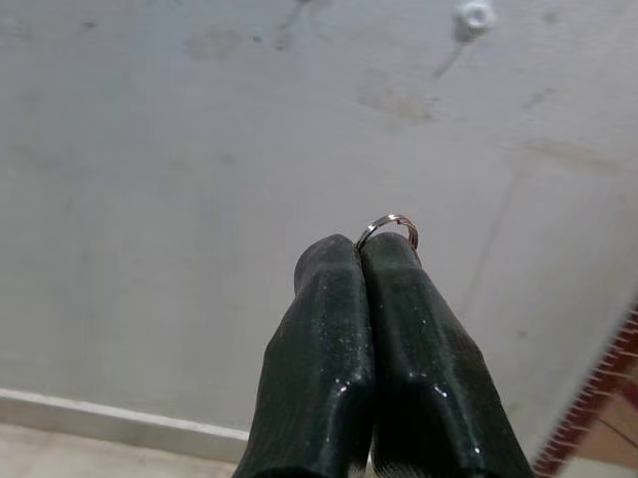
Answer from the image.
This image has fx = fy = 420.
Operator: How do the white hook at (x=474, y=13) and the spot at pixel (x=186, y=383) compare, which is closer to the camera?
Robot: the white hook at (x=474, y=13)
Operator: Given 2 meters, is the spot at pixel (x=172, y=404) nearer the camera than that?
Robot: yep
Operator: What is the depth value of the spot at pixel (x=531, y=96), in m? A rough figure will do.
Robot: 0.62 meters
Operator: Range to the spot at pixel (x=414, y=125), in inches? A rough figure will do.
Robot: 26 inches
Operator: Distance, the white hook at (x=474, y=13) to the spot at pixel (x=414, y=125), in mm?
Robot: 173 millimeters
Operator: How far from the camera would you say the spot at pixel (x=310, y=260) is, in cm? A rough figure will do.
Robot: 8 centimeters
